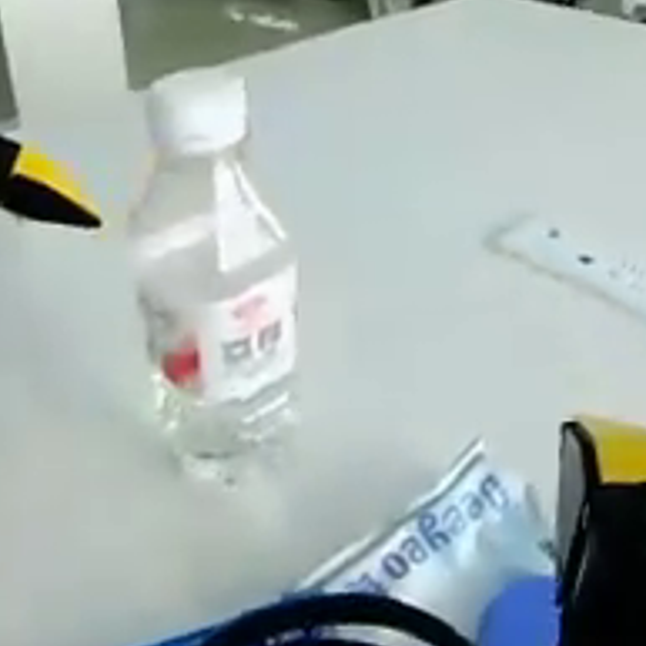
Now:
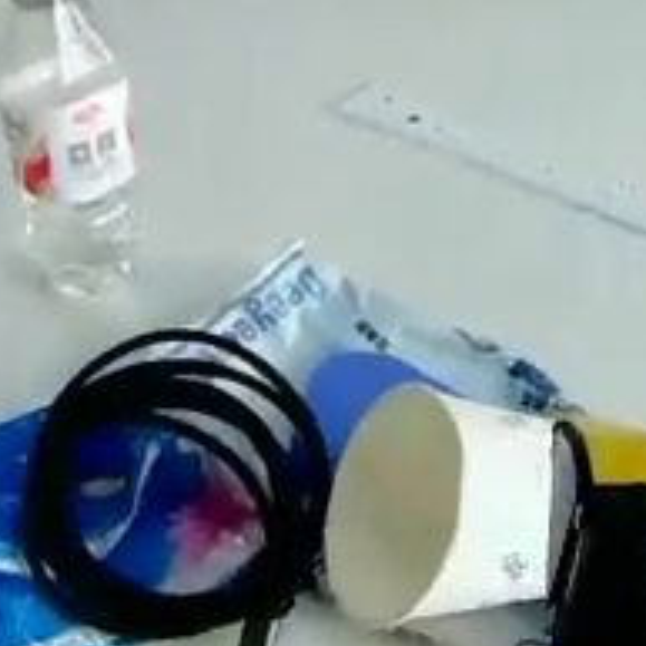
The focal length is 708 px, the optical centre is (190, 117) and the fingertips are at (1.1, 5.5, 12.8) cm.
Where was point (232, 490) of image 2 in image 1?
out of view
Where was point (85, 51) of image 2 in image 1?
[251, 228]
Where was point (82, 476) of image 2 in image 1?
out of view
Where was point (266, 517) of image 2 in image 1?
out of view
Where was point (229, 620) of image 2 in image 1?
out of view
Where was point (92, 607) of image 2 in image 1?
out of view
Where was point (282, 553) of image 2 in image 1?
out of view
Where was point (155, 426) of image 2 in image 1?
out of view
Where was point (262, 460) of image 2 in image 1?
out of view
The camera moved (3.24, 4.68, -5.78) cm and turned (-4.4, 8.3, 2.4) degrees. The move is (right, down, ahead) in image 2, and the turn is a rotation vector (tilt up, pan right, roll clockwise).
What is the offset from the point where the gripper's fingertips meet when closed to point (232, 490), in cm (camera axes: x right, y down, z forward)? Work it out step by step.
Match in image 1: out of view, so can't triangulate
Depth by eye ≈ 21.8 cm
Right of the camera ≈ 1.4 cm
Down from the camera ≈ 12.8 cm
From the fingertips = (right, down, depth) - fingertips = (1.4, 12.8, 21.8) - (1.1, 5.5, 12.8) = (0.3, 7.3, 9.0) cm
Is that point where the fingertips would close? no
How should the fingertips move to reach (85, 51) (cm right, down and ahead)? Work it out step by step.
Match in image 1: (251, 228)
Lens distortion: small
Corrected for the turn = (251, 228) rotated by (4.4, -8.3, -2.4) degrees = (152, 172)
Parallax in y = 172 - 51 = 121 px
Pixels from centre = 172 - 117 = 55 px
Depth = (focal length × move down - pixels from centre × move ahead) / parallax = (708 × 4.68 - 55 × (-5.78)) / 121 = (3313.44 - (-317.9)) / 121 = 3631.34 / 121 = 30.0 cm
Right of the camera = (x - centre x) × depth / focal length = (85 - 190) × 30.0 / 708 = -4.4 cm
Down from the camera = (y - centre y) × depth / focal length = (51 - 117) × 30.0 / 708 = -2.8 cm
From the fingertips = (right, down, depth) - fingertips = (-4.4, -2.8, 30.0) - (1.1, 5.5, 12.8) = (-5.5, -8.3, 17.2) cm
Is that point where the fingertips would close? no
